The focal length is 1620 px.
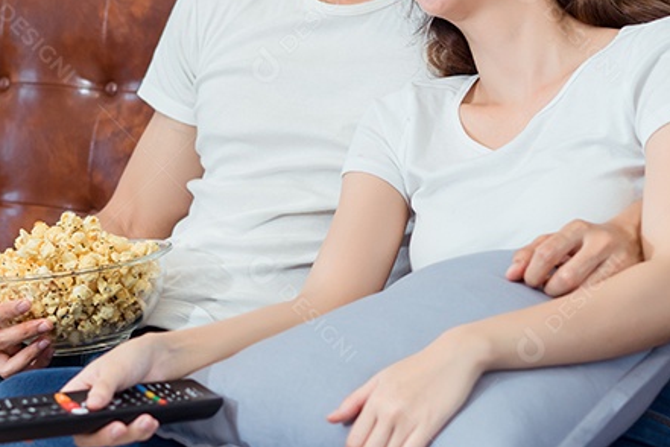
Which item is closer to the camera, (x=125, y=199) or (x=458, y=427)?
(x=458, y=427)

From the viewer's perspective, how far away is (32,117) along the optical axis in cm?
222

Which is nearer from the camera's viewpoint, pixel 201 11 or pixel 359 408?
pixel 359 408

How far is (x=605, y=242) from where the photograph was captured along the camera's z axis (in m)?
1.48

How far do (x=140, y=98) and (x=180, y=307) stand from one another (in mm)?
384

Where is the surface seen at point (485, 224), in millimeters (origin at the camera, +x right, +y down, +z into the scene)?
(146, 0, 1614)

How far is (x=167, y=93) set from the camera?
1.99 m

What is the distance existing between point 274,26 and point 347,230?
0.32 metres

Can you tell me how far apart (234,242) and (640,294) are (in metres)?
0.54

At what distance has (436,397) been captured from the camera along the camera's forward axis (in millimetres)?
1350

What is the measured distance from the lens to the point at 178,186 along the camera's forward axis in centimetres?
199

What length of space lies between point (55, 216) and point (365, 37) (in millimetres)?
580

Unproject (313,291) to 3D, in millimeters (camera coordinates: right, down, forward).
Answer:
(-22, 69, 1661)

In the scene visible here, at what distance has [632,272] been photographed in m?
1.44

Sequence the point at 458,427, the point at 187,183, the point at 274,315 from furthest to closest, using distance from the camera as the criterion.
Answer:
the point at 187,183 > the point at 274,315 > the point at 458,427

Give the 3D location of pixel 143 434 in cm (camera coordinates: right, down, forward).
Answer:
(-16, 18, 138)

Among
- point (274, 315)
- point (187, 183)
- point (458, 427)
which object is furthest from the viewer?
point (187, 183)

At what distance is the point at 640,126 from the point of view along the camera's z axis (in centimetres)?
156

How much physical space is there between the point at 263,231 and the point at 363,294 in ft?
0.65

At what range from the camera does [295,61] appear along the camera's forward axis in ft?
6.15

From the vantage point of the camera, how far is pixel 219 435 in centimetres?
143

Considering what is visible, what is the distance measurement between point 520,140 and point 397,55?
0.81ft

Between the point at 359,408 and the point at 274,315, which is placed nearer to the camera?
the point at 359,408
